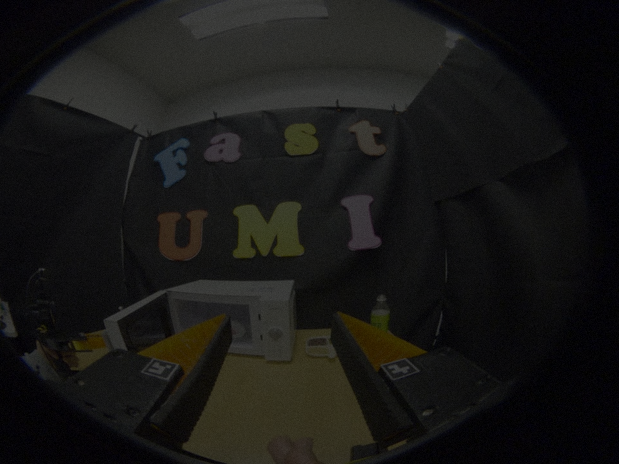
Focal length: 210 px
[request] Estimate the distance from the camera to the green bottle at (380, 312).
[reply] Depth: 0.592 m.
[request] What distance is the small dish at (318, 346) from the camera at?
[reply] 0.624 m or so.
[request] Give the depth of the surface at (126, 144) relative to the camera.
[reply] 0.780 m.
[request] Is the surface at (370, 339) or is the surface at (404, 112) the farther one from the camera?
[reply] The surface at (404, 112) sits farther back.
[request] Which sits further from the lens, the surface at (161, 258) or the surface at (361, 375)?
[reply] The surface at (161, 258).
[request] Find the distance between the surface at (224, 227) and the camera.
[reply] The depth is 0.945 m.
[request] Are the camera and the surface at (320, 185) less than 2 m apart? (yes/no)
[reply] Yes
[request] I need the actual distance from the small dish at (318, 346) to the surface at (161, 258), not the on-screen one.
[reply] ~0.882 m
